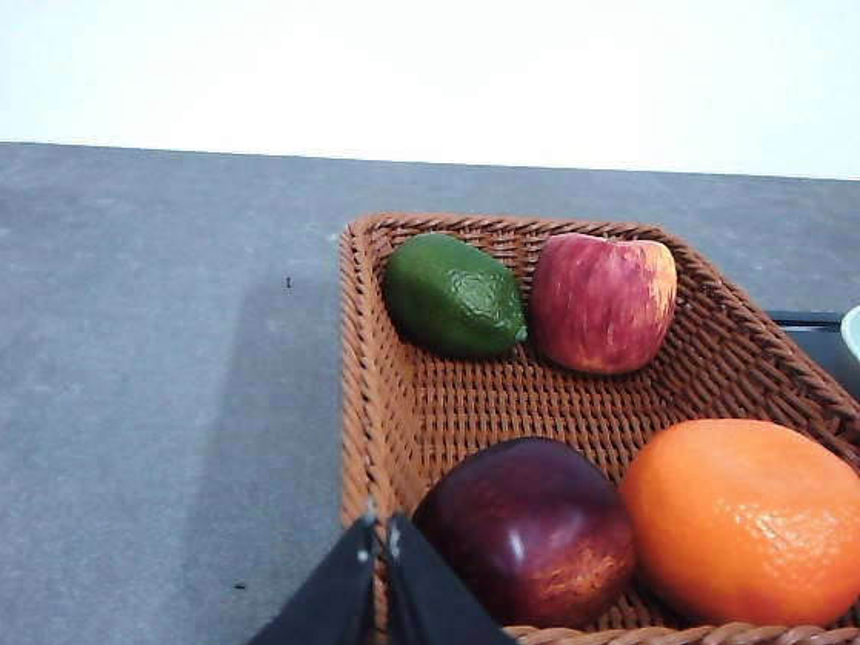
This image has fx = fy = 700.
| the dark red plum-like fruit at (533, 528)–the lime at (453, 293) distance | 17.2 centimetres. |
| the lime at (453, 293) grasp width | 5.7 centimetres. |
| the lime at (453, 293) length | 8.4 centimetres. |
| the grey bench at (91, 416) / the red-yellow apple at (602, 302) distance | 24.8 centimetres. |
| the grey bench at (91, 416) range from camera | 33.3 centimetres. |
